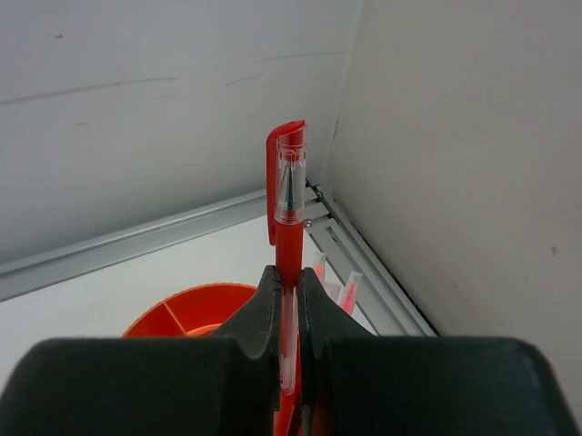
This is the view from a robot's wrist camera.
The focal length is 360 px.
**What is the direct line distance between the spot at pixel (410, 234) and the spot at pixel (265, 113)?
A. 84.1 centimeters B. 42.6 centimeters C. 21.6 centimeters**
C.

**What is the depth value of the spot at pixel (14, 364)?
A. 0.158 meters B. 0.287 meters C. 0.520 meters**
B.

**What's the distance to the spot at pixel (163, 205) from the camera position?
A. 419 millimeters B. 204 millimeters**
A.

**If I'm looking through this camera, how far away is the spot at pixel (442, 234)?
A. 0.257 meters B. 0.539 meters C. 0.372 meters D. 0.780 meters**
C.

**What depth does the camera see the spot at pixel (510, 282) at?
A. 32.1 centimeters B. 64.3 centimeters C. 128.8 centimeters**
A.

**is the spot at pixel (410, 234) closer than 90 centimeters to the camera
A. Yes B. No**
A.

